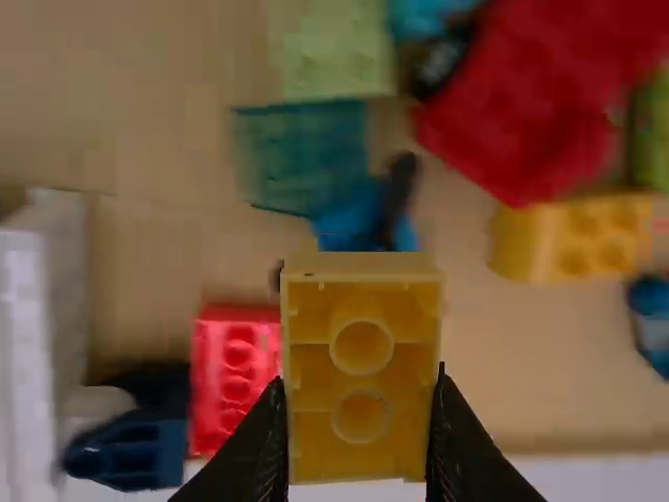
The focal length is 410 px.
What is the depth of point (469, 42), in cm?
12.5
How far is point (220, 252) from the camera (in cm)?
14.9
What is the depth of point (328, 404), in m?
0.083
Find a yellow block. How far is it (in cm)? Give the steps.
Pixel: (361, 366)
Edge pixels: (362, 253), (362, 479)
Size in pixels = 479 - 253 = 226 px
Real size ≈ 4.8 cm
Distance = focal length × real size / size in pixels = 410 × 4.8 / 226 = 8.7 cm
